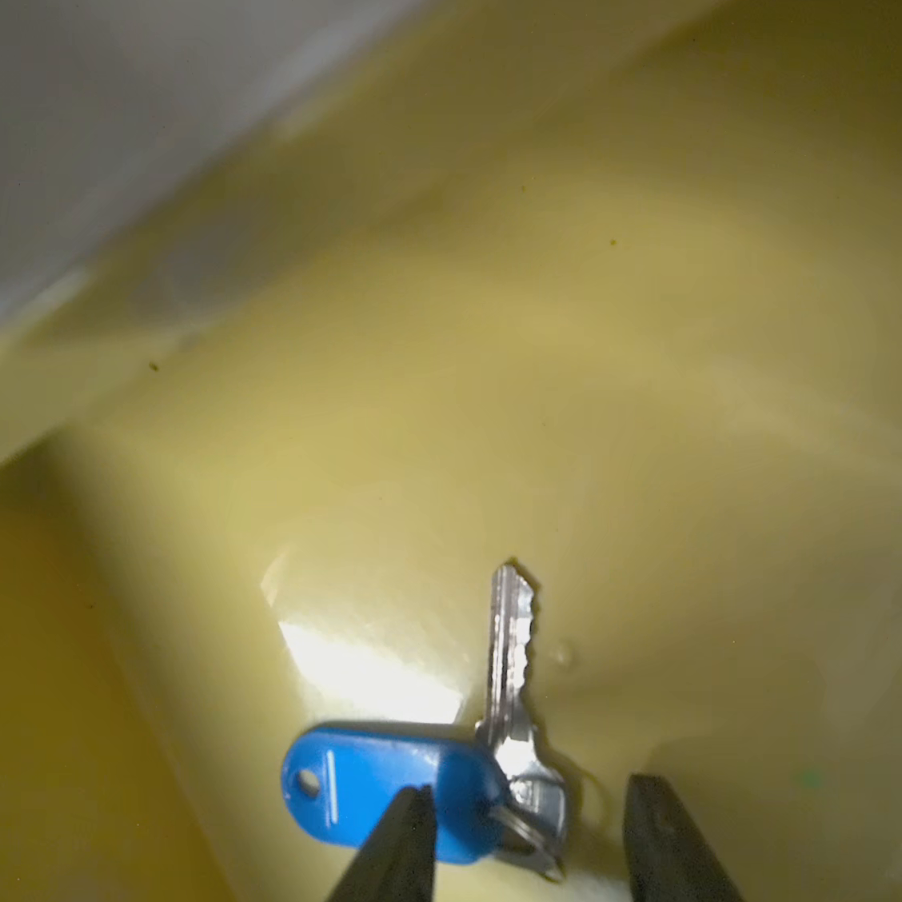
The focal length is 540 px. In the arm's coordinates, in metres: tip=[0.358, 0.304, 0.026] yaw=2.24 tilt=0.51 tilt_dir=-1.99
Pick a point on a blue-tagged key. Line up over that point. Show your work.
Blue-tagged key: pixel (346, 772)
Going straight down, the gripper lands at: (504, 782)
Offset right in the image ≈ -0.032 m
Offset up in the image ≈ -0.003 m
Image right, in the arm's axes = (cos(yaw), sin(yaw)) = (cos(2.24), sin(2.24)) = (-0.620, 0.784)
Image up, in the arm's axes = (-sin(yaw), cos(yaw)) = (-0.784, -0.620)
Move = offset right × image right + offset up × image up = -0.032 × (-0.620, 0.784) + (-0.003) × (-0.784, -0.620) = (0.022, -0.023) m
Target = tip + move = (0.358, 0.304) + (0.022, -0.023) = (0.380, 0.281) m
Distance to move = √(0.022² + (-0.023)²) = 0.032 m
Already lined up (within 0.02 m)? 0.032 ≥ 0.02, so no
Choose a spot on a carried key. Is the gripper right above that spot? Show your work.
Carried key: pixel (532, 816)
Going straight down, the gripper lands at: (504, 782)
Offset right in the image ≈ 0.006 m
Offset up in the image ≈ -0.006 m
Image right, in the arm's axes = (cos(yaw), sin(yaw)) = (cos(2.24), sin(2.24)) = (-0.620, 0.784)
Image up, in the arm's axes = (-sin(yaw), cos(yaw)) = (-0.784, -0.620)
Move = offset right × image right + offset up × image up = 0.006 × (-0.620, 0.784) + (-0.006) × (-0.784, -0.620) = (0.001, 0.008) m
Target = tip + move = (0.358, 0.304) + (0.001, 0.008) = (0.359, 0.312) m
Distance to move = √(0.001² + 0.008²) = 0.008 m
Lined up (within 0.02 m)? 0.008 < 0.02, so yes
